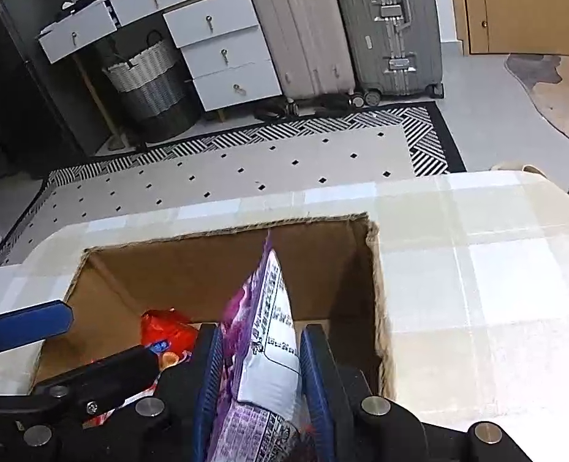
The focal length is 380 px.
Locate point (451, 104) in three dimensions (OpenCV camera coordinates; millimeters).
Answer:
(722, -544, 1440)

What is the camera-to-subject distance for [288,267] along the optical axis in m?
0.244

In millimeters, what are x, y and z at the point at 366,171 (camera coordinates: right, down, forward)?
(283, -206, 1265)

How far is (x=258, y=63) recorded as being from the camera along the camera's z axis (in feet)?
4.927

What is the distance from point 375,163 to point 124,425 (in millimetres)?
1292

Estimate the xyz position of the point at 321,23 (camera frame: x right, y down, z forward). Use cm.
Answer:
(15.8, -81.8, 132.1)

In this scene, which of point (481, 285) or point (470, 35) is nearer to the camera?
point (481, 285)

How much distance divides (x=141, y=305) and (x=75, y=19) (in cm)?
167.6

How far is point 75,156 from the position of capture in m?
1.869

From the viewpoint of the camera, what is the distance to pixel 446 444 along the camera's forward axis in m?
0.067

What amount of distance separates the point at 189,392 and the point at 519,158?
4.480ft

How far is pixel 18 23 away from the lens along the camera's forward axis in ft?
4.396

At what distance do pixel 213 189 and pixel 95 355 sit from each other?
1.198 m

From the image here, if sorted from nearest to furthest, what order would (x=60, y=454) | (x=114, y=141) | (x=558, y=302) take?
1. (x=60, y=454)
2. (x=558, y=302)
3. (x=114, y=141)

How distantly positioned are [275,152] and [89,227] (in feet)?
3.527

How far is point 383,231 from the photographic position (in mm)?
345

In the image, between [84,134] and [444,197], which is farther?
[84,134]

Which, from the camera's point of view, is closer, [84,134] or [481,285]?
[481,285]

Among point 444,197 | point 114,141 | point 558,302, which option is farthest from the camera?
point 114,141

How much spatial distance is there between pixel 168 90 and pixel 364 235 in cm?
171.2

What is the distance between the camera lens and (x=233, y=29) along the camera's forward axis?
4.547ft

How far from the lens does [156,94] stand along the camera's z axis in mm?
1643

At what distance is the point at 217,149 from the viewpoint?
5.297ft
